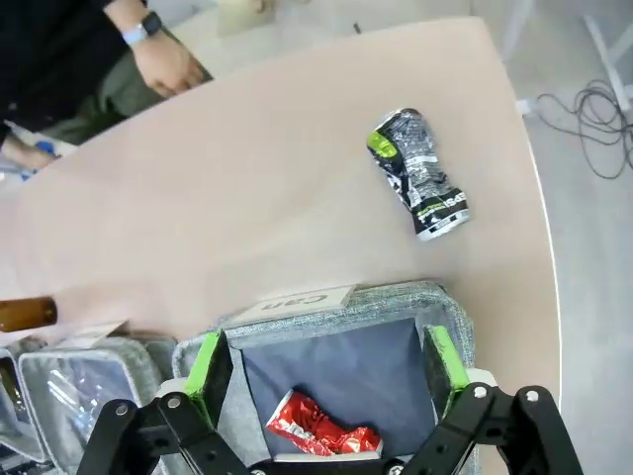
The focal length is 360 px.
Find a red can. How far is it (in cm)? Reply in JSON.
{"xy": [321, 430], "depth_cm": 34.4}
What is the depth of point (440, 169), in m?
0.328
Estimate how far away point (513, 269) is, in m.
0.333
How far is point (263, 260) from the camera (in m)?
0.406
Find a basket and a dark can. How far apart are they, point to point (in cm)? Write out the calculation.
Basket: at (396, 298), depth ≈ 29.1 cm
Dark can: at (417, 173), depth ≈ 32.1 cm
Gap across the image ≈ 11.4 cm
Depth gap = 32.1 - 29.1 = 3.0 cm
Straight-line distance = √(gap across the image² + depth gap²) = √(11.4² + 3.0²) = 11.8 cm
